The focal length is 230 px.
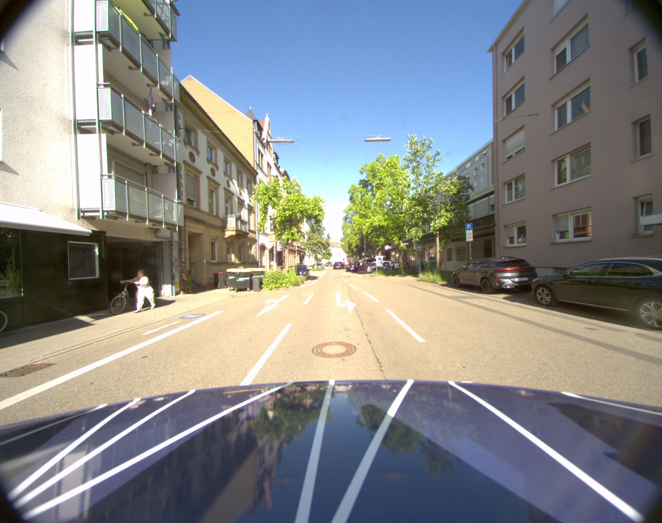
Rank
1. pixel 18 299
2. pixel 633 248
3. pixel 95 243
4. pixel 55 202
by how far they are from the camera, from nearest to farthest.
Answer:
pixel 18 299 → pixel 55 202 → pixel 95 243 → pixel 633 248

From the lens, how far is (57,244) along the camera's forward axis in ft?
22.6

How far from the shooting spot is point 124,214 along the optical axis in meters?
7.60

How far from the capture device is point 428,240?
27.4m

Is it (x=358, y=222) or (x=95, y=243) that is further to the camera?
(x=358, y=222)

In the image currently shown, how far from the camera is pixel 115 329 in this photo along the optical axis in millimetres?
6551

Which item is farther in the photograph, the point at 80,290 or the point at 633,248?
the point at 633,248

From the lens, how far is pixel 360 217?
39831 mm

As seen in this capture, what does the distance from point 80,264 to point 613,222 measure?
1947 cm

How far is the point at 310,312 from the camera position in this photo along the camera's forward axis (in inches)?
309

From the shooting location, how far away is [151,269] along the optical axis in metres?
11.4

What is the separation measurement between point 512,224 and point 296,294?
13.8 m

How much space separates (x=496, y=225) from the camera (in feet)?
51.6

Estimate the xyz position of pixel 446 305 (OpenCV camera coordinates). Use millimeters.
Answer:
(4178, 1521, 8474)

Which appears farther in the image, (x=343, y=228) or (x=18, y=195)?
(x=343, y=228)

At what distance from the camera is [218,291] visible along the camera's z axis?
1440 cm

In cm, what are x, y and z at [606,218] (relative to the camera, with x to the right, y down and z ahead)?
(1106, -185, 938)

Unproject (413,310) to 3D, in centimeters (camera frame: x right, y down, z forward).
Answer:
(270, 155, 773)

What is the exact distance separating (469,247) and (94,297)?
1117 inches

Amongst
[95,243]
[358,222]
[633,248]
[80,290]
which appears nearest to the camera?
[80,290]

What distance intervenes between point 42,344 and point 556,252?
19067 millimetres

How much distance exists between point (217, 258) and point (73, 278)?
29.3 feet

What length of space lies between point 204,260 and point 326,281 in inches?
386
